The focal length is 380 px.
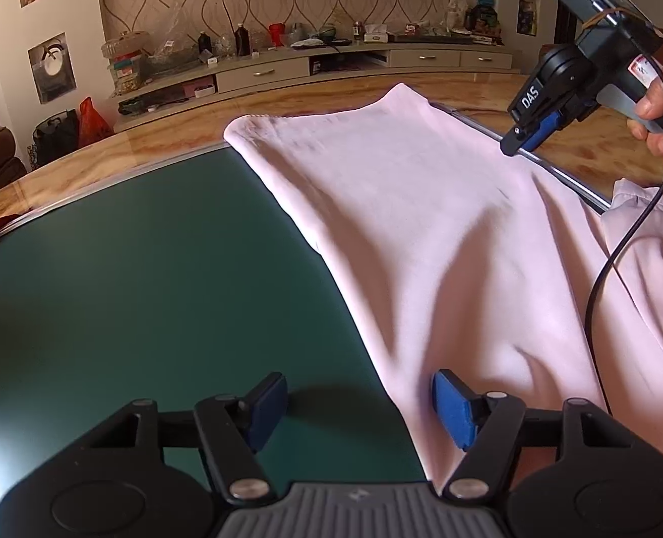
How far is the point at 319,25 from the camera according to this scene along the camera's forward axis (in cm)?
184.7

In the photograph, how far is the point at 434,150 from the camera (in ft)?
1.162

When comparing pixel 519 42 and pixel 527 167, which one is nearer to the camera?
pixel 527 167

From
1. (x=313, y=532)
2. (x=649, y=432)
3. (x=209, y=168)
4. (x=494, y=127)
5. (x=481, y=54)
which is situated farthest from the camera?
(x=481, y=54)

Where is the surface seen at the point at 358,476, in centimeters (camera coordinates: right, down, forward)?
(1.0, 8.5, 13.7)

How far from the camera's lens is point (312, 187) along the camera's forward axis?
0.306 metres

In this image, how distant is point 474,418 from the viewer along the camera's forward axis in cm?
9.5

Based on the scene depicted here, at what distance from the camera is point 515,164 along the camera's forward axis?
30.9 cm

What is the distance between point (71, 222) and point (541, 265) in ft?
1.379

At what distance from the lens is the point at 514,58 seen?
1954 mm

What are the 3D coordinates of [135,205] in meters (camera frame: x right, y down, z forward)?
(-0.189, -0.063, 0.324)

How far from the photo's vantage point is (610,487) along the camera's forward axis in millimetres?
46

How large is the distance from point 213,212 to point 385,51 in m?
1.896

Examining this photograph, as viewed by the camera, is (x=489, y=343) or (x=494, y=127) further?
(x=494, y=127)

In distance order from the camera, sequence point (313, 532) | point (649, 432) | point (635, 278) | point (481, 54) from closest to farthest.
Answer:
point (313, 532) → point (649, 432) → point (635, 278) → point (481, 54)

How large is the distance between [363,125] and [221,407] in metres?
0.388

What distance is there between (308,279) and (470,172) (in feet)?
0.625

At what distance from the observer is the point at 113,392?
0.173m

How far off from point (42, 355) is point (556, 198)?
1.328 feet

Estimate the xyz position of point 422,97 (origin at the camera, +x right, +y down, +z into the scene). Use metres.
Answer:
(0.109, -0.215, 0.426)

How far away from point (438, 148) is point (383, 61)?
1.787 m

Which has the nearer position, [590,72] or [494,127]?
[590,72]

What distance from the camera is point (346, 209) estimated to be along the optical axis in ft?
0.913
